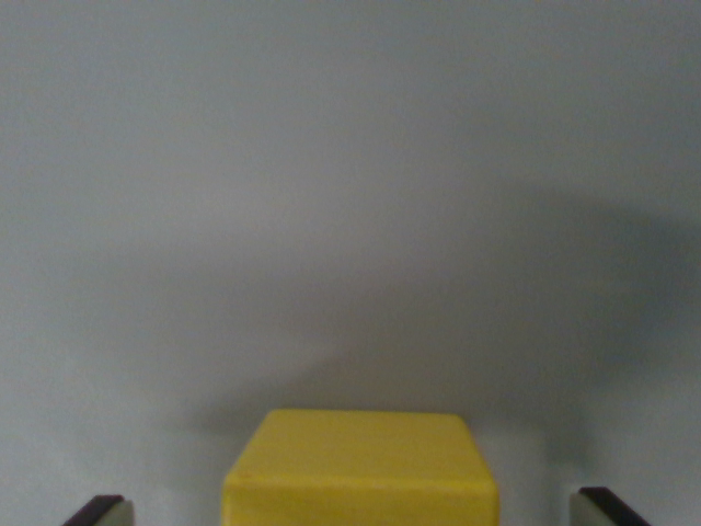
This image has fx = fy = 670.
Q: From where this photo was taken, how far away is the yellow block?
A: about 0.115 meters
